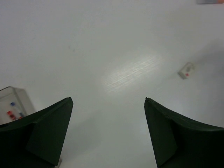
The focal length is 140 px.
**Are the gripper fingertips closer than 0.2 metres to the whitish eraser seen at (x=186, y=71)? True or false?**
False.

